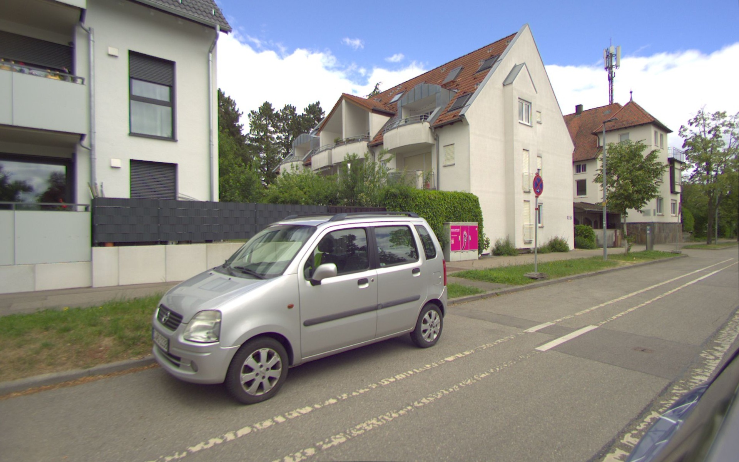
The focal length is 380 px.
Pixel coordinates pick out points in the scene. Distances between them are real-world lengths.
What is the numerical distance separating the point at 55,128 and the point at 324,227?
321 inches

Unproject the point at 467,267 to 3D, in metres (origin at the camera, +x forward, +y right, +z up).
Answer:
(13.19, 3.57, -1.36)

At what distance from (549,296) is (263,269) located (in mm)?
6960

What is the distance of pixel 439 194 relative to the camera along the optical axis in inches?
618

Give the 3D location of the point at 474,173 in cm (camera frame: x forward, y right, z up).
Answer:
(1841, 530, 246)

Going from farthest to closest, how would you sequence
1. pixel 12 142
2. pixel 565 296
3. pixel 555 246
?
pixel 555 246, pixel 12 142, pixel 565 296

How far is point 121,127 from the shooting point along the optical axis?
9992mm

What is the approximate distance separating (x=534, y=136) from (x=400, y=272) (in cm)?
1968

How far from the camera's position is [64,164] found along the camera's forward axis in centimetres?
999

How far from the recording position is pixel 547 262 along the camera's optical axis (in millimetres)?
14655

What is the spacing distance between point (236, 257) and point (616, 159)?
70.5 feet

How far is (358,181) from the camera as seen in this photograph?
16.0 metres

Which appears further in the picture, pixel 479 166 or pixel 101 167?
pixel 479 166

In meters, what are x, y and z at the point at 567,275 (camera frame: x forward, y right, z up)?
(11.20, 5.95, -1.37)

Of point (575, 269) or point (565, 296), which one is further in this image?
point (575, 269)

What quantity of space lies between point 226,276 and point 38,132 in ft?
25.8

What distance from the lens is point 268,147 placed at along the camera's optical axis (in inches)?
2014

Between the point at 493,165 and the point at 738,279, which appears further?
the point at 493,165

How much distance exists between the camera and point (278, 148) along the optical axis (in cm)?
5220

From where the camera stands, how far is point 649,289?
9.47 meters

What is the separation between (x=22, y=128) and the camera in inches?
321

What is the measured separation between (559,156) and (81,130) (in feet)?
79.9

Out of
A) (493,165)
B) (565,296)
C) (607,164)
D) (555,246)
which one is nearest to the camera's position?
(565,296)
